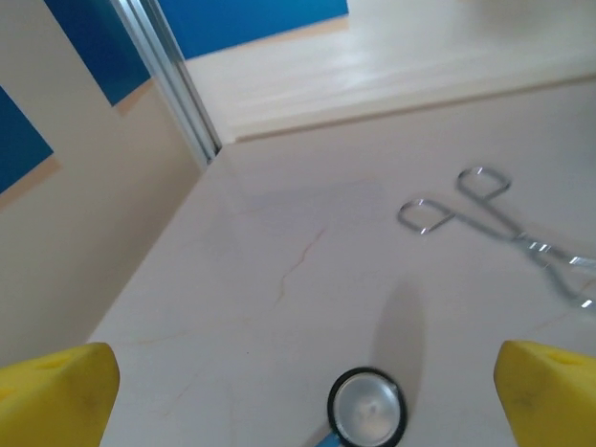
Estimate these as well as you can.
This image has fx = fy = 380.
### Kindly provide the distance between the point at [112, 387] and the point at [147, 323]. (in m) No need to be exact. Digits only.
0.26

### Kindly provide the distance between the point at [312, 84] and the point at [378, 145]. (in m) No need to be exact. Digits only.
0.15

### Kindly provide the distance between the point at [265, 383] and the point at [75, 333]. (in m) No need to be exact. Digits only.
0.25

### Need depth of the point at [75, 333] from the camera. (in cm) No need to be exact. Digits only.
39

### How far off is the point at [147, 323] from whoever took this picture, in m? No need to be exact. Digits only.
0.34

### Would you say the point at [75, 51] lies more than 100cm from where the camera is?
No.

